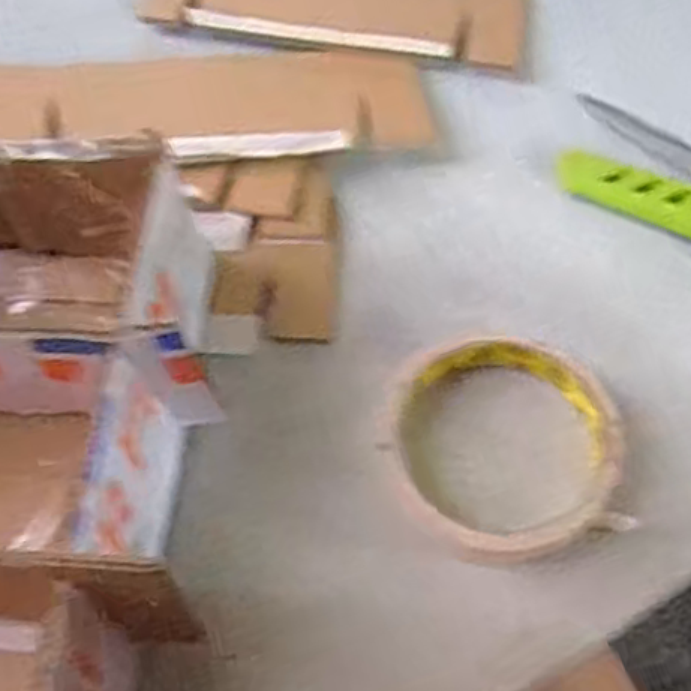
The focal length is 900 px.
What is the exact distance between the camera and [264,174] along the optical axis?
0.41 metres

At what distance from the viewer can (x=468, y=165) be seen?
432 millimetres

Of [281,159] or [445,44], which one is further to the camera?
[445,44]

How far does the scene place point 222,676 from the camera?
1.048 ft

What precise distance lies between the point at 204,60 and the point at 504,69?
0.503ft

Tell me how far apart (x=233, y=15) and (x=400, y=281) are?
0.582 ft

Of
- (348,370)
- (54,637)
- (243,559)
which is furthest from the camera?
(348,370)

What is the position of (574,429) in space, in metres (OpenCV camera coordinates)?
(0.093, 0.034, 0.361)

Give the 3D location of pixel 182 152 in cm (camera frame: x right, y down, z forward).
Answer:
(-7.5, -8.9, 40.9)

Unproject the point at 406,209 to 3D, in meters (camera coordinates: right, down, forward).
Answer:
(0.029, -0.065, 0.423)

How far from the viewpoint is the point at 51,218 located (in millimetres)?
366

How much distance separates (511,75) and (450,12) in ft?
0.17

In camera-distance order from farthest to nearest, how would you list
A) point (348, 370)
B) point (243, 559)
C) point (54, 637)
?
point (348, 370), point (243, 559), point (54, 637)

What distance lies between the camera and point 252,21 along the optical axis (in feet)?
1.52

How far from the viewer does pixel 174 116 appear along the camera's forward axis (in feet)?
1.42

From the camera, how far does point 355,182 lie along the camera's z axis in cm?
42.2

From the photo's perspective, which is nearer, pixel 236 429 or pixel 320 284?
pixel 236 429

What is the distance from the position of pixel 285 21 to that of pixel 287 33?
0.01m

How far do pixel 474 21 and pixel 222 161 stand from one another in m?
0.16

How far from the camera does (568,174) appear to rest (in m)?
0.42

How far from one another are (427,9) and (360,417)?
235mm

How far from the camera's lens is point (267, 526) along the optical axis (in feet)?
1.13

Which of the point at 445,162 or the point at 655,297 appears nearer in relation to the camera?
the point at 655,297
